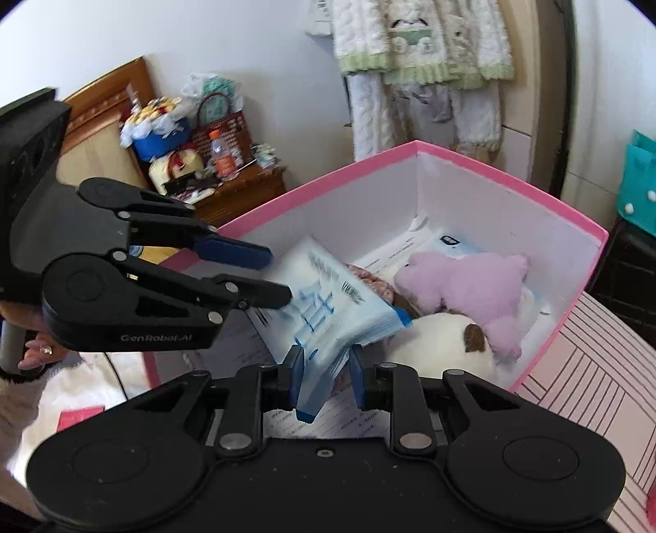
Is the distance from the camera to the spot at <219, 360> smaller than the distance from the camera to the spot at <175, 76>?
Yes.
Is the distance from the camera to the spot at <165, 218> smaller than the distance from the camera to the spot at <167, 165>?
Yes.
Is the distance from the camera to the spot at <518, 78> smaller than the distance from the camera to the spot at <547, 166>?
Yes.
